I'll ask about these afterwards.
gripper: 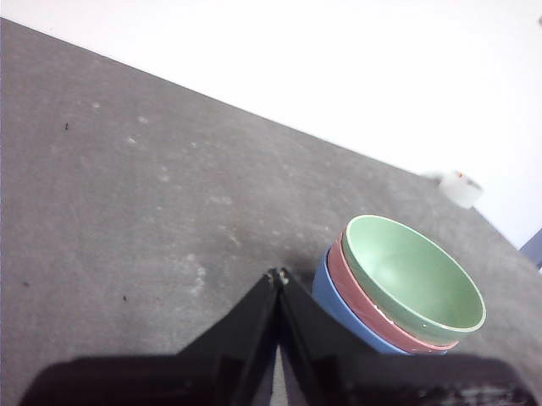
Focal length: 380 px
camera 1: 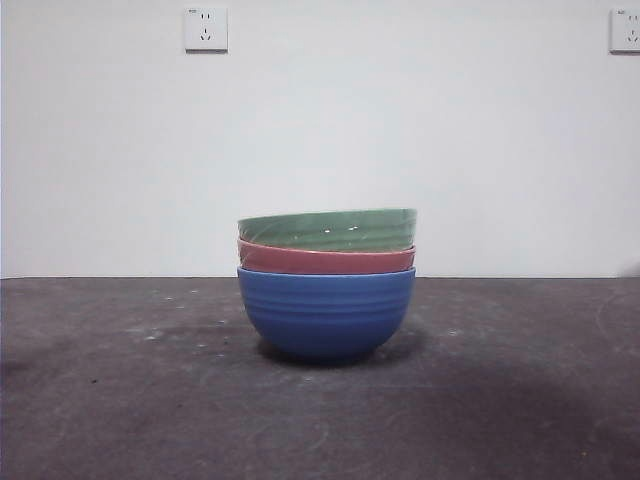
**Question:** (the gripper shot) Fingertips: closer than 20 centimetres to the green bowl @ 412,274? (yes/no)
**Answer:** No

